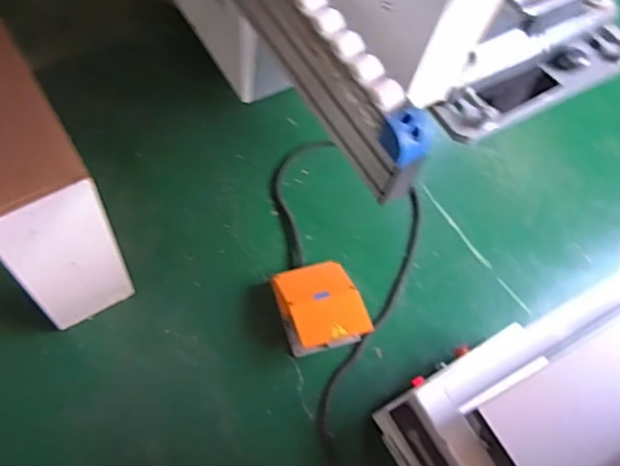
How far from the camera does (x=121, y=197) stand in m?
1.518

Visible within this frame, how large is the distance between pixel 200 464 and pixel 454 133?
881mm

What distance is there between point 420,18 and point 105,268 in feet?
2.529

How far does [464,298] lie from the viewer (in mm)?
1540

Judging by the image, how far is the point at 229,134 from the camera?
1.667 meters

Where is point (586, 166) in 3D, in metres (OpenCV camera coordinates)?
(0.785, -0.185, 1.732)

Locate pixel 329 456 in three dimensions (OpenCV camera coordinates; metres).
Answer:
(0.041, 0.515, 1.297)

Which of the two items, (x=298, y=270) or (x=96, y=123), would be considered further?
(x=96, y=123)

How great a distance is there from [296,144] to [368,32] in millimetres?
689

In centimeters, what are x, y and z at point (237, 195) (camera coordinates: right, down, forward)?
(-20.2, -10.0, 155.1)

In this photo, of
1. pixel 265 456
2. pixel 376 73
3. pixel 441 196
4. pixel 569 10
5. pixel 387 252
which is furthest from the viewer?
pixel 441 196

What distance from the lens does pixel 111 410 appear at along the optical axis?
1.271m

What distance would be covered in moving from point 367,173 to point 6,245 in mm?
664

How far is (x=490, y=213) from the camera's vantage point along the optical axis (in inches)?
66.89

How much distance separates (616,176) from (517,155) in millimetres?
266

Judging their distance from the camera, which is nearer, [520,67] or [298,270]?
[520,67]

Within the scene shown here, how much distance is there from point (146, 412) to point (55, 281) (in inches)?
15.33

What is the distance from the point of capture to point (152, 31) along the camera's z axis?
72.54 inches

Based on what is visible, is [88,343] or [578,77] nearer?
[578,77]

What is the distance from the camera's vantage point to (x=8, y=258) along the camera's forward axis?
3.235ft

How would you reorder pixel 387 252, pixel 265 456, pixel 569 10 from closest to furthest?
pixel 569 10 → pixel 265 456 → pixel 387 252

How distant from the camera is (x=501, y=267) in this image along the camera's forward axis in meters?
1.548

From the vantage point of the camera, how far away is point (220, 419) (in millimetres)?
1290
